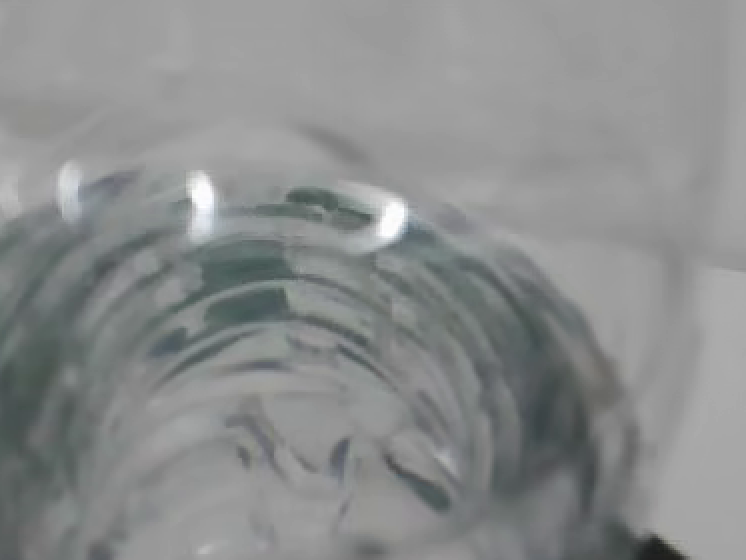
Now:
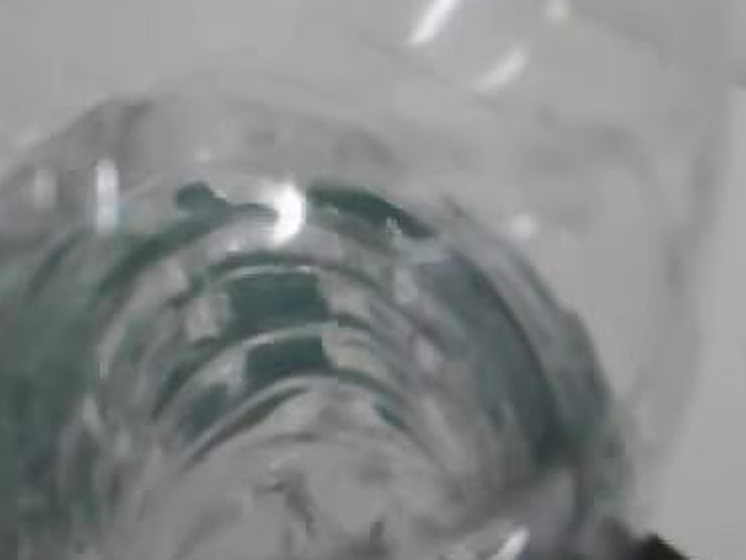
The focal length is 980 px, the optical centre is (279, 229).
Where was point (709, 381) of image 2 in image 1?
[730, 543]
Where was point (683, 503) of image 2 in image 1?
out of view
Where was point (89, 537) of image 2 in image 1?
on the gripper
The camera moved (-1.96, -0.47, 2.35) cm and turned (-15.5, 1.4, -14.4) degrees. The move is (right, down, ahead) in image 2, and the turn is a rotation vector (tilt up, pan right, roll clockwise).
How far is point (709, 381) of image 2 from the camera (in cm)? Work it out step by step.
In image 1: (730, 543)
Lens distortion: small
Without the rotation = (730, 543) rotated by (15.5, -1.4, 14.4) degrees = (622, 359)
Disparity in x = 622 - 709 = -87 px
Pixels from centre = 622 - 279 = 343 px
Depth = (focal length * move right - pixels from centre * move ahead) / disparity = (980 * (-1.96) - 343 * 2.35) / (-87) = (-1920.8 - 806.05) / (-87) = -2726.85 / (-87) = 31.3 cm
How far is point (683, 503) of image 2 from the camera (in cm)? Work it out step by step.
In image 1: out of view, so can't triangulate
Depth ~ 28.1 cm
